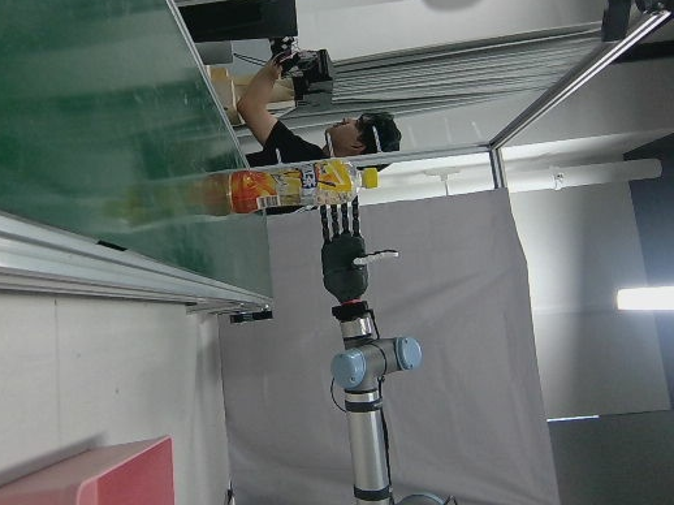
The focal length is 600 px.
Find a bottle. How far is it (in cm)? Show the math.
Pixel: (264, 193)
Endpoints: (300, 164), (304, 204)
Apparent span = √((304 - 300)² + (204 - 164)²) = 40 px
Physical span ≈ 6.0 cm
Distance = focal length · physical span / apparent span = 600 · 6.0 / 40 = 90.0 cm
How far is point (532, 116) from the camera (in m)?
1.521
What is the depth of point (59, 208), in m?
0.259
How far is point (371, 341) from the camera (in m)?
1.423
